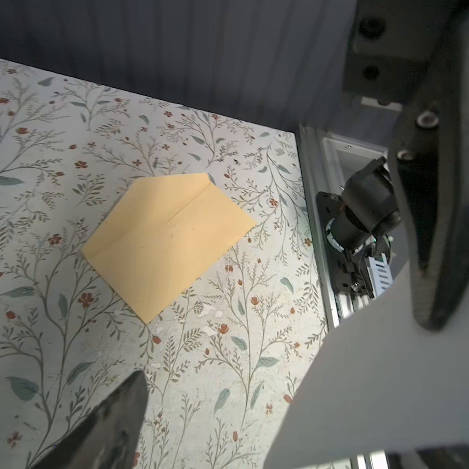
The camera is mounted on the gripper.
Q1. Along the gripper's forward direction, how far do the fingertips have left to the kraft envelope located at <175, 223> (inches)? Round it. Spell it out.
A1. twelve inches

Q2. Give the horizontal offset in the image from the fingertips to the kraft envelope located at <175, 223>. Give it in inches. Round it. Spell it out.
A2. five inches left

